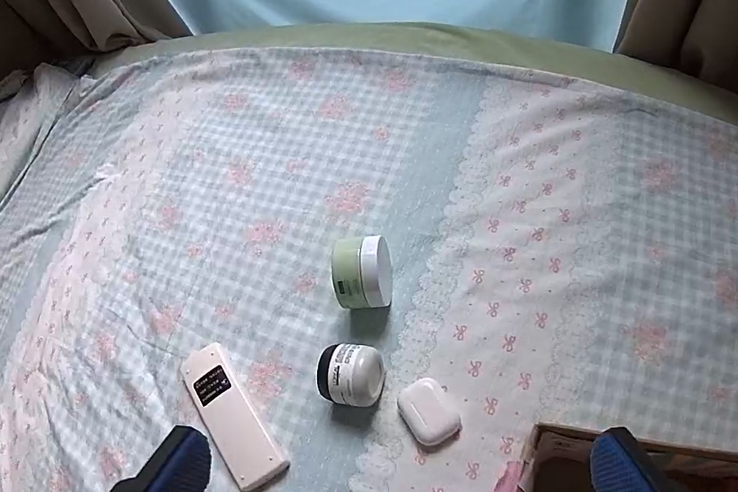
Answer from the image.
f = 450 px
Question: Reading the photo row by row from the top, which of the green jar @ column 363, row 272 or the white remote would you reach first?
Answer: the green jar

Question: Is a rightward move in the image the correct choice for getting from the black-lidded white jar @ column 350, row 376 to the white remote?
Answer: no

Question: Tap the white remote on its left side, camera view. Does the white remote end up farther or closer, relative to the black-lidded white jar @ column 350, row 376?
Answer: closer

